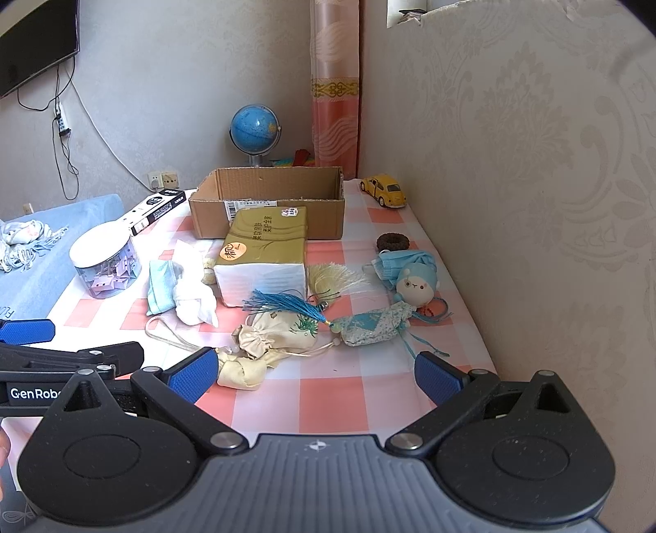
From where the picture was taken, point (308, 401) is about 0.245 m away.
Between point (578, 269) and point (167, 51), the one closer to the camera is point (578, 269).
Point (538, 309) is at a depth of 0.215 m.
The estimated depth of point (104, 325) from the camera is 0.313 m.
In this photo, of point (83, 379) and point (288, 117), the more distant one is point (288, 117).
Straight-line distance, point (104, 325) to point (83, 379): 0.319 m.
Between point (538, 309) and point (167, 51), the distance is 1.558 m.
